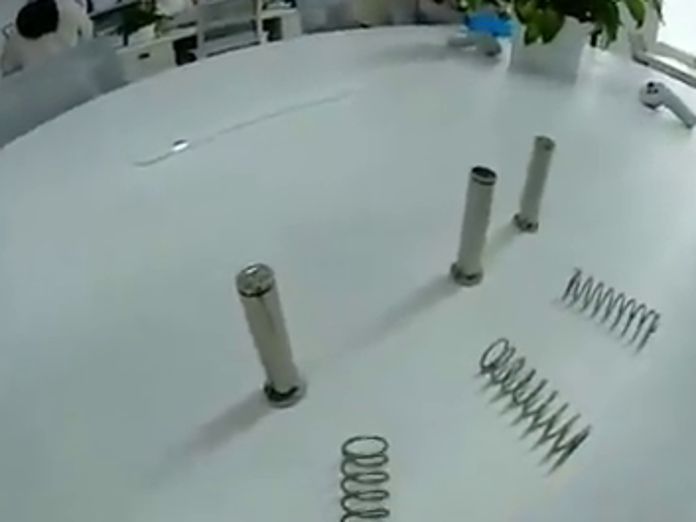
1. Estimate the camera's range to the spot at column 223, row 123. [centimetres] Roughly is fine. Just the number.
43
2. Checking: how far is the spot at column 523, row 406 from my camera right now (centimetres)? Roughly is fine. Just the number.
14
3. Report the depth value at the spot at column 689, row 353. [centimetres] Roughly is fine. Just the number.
16
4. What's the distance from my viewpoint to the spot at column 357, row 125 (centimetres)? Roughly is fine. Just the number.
39
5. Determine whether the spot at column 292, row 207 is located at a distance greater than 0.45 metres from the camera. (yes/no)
No
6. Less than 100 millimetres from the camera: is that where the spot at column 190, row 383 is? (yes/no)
No
